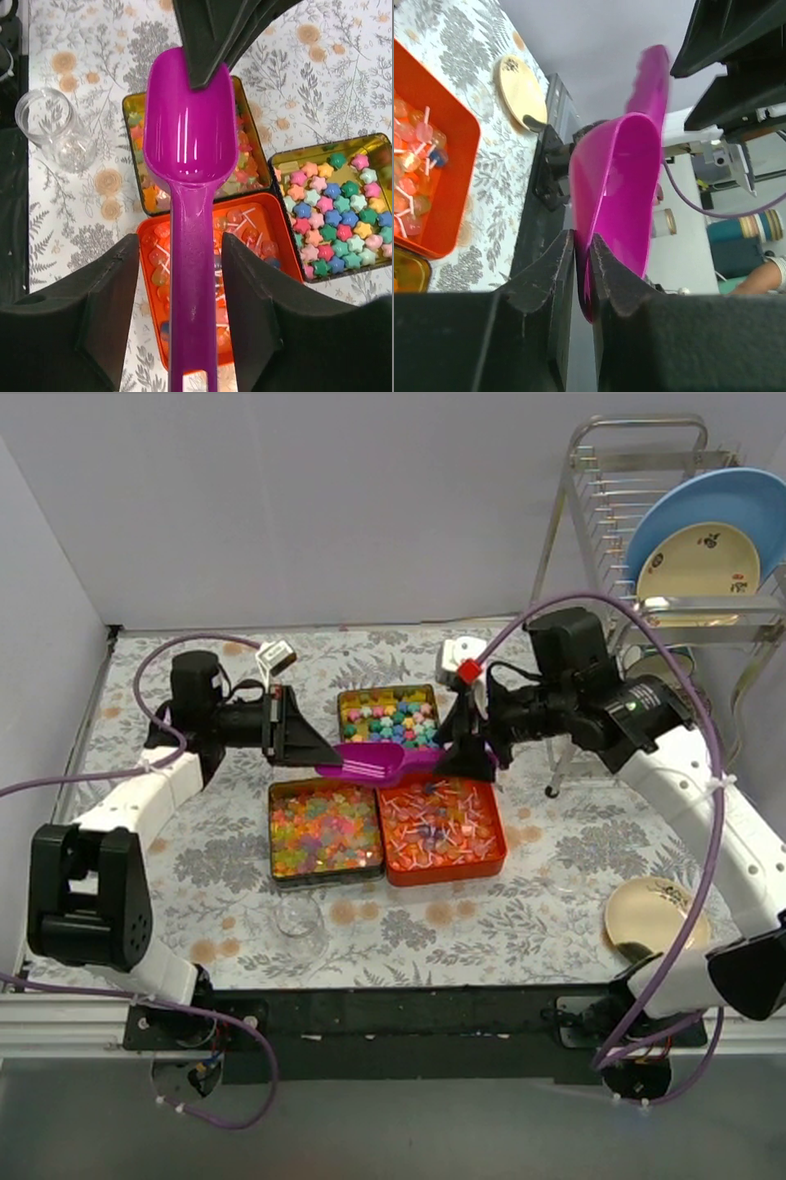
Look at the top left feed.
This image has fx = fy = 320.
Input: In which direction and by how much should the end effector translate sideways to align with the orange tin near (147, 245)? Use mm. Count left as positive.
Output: 48
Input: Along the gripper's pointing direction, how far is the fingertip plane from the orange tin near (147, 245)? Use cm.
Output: 15.1
